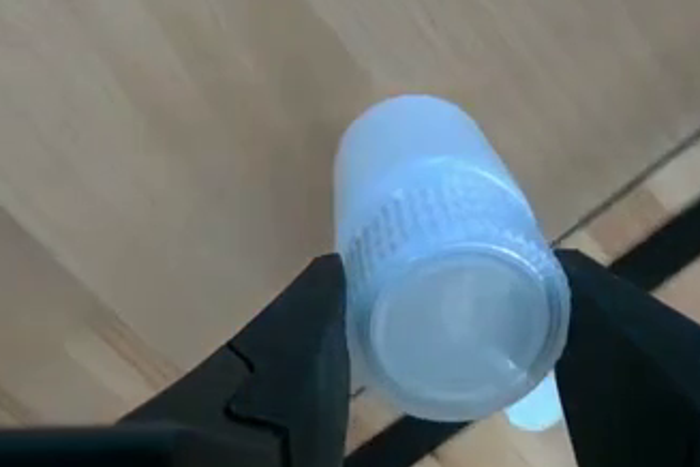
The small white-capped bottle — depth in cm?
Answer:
about 9.3 cm
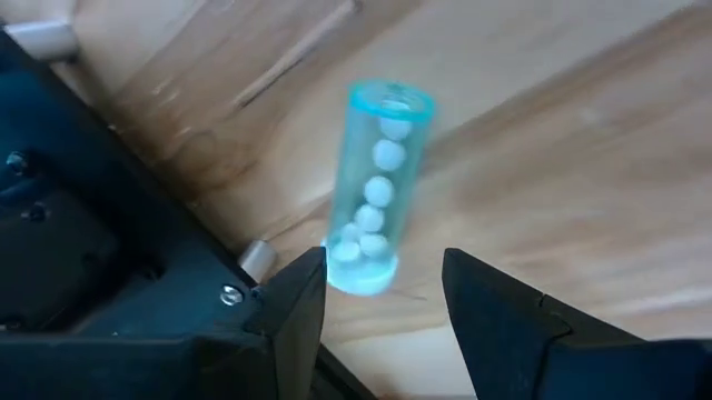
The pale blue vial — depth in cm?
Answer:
about 11.7 cm
